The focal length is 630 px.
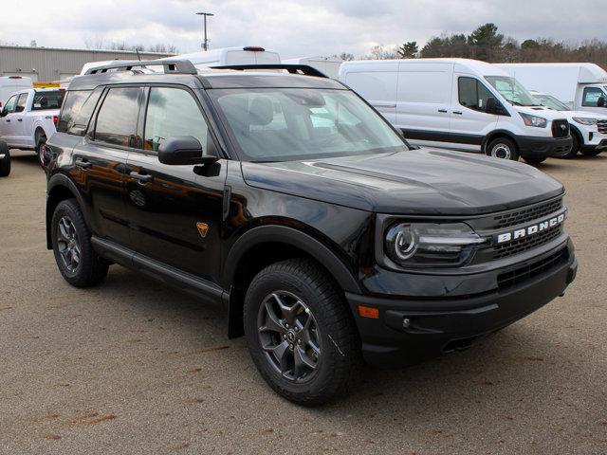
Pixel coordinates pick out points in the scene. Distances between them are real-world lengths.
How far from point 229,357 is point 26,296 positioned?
7.29 ft

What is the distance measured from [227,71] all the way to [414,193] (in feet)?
6.68

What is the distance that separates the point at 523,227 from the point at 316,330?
1153mm

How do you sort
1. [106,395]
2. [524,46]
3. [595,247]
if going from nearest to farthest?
1. [106,395]
2. [595,247]
3. [524,46]

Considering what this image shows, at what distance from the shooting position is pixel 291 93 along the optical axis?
4.26m

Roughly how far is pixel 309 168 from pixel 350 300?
87 centimetres

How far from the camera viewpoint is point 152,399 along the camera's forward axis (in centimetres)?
344

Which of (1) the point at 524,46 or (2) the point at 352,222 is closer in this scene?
(2) the point at 352,222

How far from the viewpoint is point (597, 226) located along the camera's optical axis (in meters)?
7.68

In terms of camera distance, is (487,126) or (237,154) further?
(487,126)

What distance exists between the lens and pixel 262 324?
11.4 feet

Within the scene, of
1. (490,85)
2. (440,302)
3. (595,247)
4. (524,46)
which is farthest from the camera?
(524,46)

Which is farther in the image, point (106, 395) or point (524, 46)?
point (524, 46)

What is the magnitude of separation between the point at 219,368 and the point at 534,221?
202cm

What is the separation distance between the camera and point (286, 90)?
4.26 metres

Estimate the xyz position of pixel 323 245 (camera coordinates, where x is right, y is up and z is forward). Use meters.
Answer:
(0.10, -0.08, 3.01)

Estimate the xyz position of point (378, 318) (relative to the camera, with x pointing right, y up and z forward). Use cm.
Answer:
(34, -41, 285)

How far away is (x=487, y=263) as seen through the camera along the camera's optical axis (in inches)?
116

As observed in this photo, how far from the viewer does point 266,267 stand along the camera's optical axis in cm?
337

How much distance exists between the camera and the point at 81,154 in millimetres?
4934

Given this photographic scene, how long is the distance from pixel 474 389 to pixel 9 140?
1541cm

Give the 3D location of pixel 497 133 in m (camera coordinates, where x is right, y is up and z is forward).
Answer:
(4.09, 1.99, 13.24)

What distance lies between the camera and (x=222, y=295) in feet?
12.0
